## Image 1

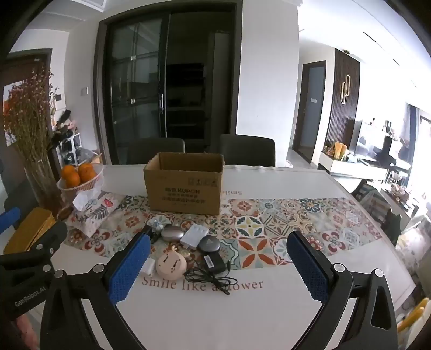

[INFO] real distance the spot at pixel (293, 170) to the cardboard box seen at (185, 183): 26.0in
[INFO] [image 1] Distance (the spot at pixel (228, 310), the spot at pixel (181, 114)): 72.1in
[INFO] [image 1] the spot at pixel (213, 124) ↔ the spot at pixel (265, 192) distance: 52.8in
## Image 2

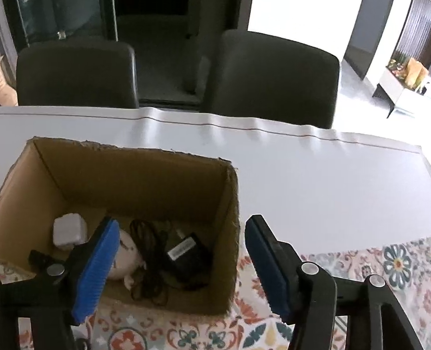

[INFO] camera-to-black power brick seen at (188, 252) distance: 11.5in
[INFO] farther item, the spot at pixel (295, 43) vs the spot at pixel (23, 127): The spot at pixel (295, 43)
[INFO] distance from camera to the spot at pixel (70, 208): 12.9in
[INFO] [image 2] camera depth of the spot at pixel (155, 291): 11.0in
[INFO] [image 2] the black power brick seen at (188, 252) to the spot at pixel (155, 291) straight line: 2.6in
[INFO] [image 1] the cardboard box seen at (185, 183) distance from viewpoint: 18.1in
